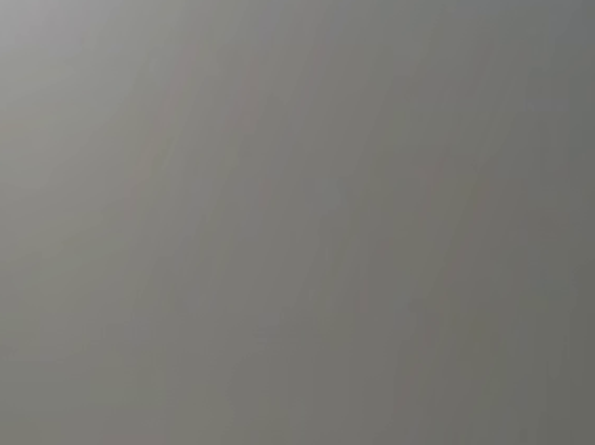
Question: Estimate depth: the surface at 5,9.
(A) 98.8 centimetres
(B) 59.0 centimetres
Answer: (B)

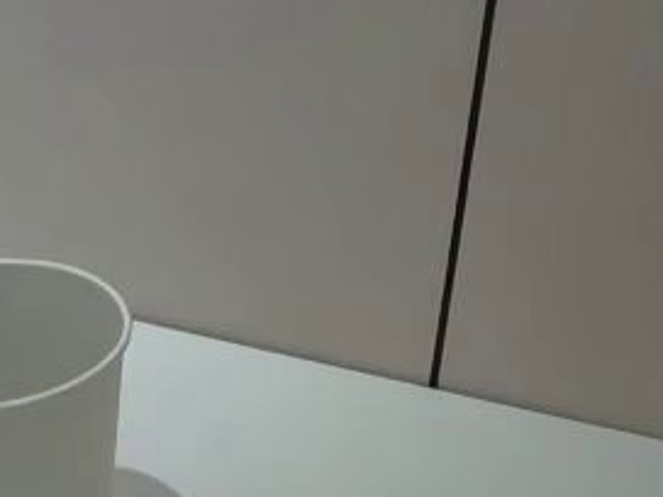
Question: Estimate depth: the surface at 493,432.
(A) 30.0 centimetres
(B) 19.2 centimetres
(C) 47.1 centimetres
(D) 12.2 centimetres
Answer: (C)

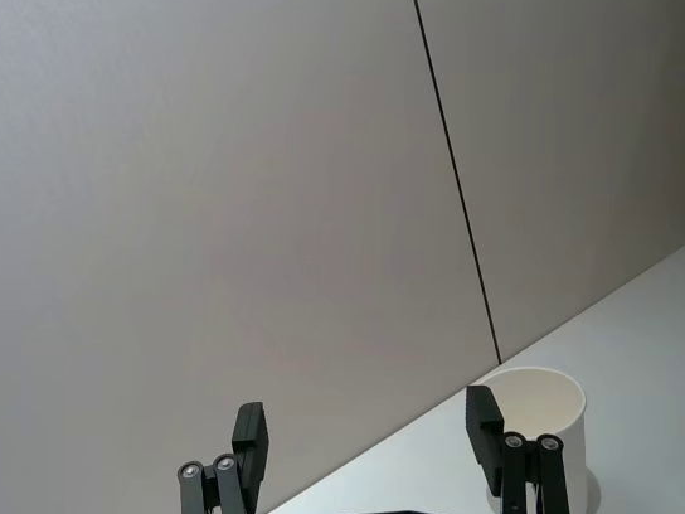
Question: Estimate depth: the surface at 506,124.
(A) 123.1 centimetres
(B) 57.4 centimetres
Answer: (B)

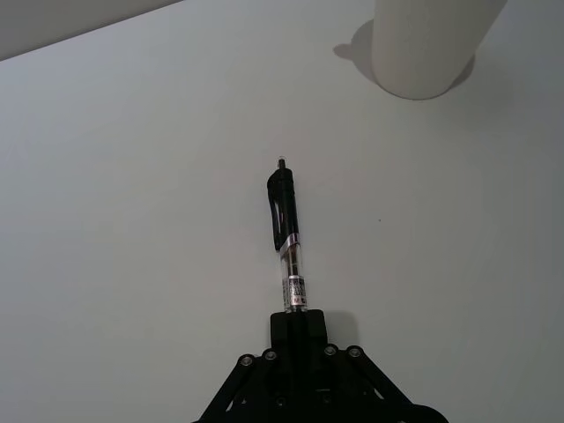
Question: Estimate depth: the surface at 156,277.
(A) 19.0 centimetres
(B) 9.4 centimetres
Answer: (A)

